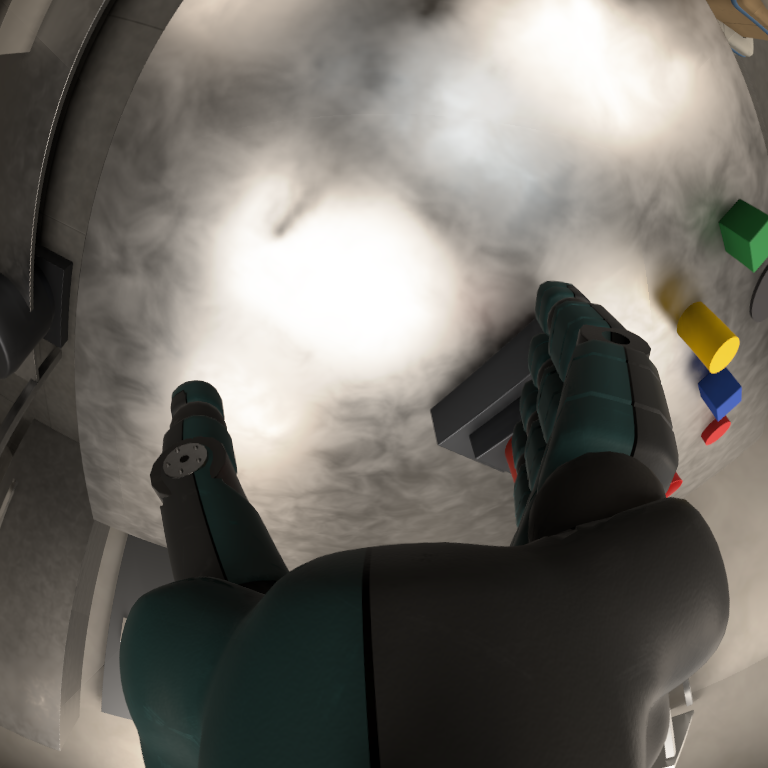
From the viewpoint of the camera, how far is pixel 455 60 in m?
0.149

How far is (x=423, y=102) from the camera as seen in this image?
17.1 cm

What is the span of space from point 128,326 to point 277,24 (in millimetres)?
287

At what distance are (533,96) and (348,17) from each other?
5.29 inches

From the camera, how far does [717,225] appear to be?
21.7 centimetres

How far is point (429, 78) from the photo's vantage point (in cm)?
15.9

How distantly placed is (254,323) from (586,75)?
34.0 cm

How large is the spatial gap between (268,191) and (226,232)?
0.152 ft

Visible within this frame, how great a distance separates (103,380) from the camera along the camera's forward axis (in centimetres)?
31.0

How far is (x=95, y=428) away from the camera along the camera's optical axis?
1.203ft

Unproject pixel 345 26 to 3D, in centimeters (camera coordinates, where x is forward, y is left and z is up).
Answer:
(12.9, 2.4, 22.2)

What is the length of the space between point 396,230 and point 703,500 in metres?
2.852

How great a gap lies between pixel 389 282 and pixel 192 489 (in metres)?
0.219

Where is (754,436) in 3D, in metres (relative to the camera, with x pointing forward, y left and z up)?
(0.631, -1.191, -0.169)

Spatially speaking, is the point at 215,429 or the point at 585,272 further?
the point at 585,272

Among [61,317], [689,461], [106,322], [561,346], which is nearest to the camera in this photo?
[561,346]

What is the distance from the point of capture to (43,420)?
155.5 centimetres

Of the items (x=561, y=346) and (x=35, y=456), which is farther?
(x=35, y=456)

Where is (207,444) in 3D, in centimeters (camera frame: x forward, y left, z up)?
(11.6, 6.6, -2.3)

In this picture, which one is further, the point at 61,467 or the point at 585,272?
the point at 61,467

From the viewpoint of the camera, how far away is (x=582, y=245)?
24.8 centimetres

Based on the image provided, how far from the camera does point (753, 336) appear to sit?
332mm

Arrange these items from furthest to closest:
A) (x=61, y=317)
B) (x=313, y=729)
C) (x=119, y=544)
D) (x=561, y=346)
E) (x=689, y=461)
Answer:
(x=119, y=544) → (x=61, y=317) → (x=689, y=461) → (x=561, y=346) → (x=313, y=729)
